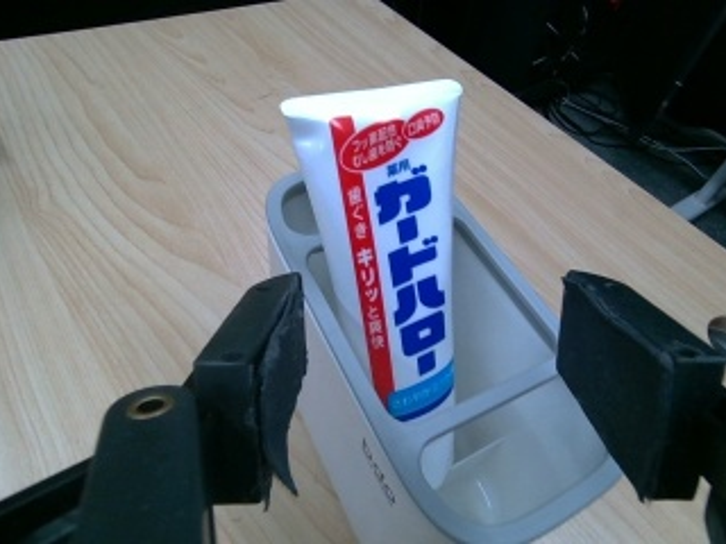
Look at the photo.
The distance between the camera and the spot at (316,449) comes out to 24.3 cm.
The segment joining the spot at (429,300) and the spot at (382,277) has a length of 1.9 cm.
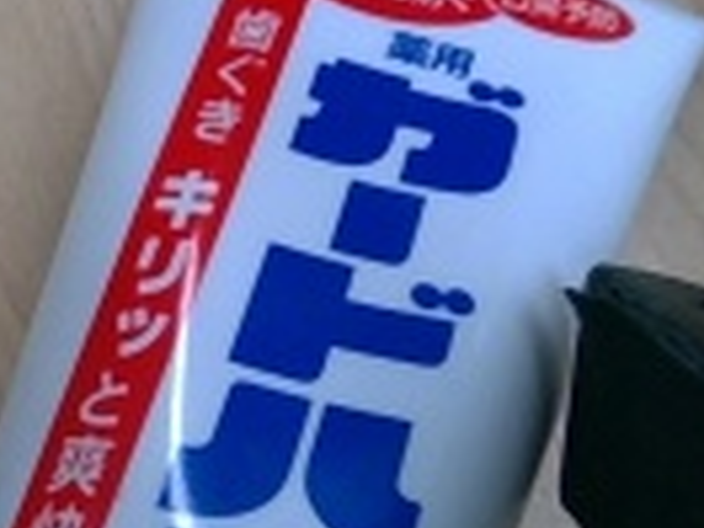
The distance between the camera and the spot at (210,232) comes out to 10.3 cm.
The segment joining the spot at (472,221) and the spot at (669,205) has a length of 3.9 cm.
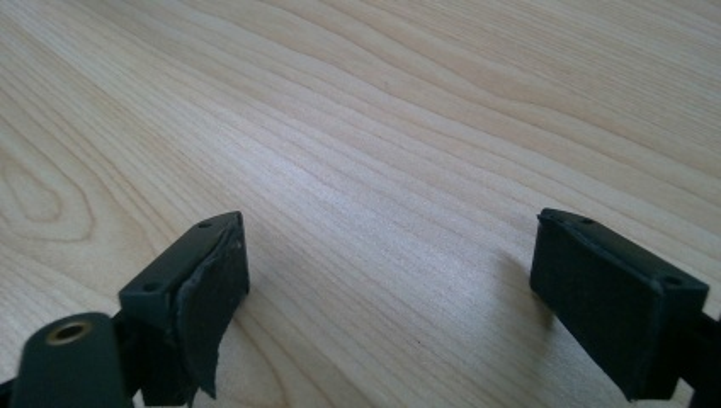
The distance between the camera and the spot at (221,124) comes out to 12.9 cm.
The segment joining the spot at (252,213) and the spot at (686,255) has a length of 12.7 cm.
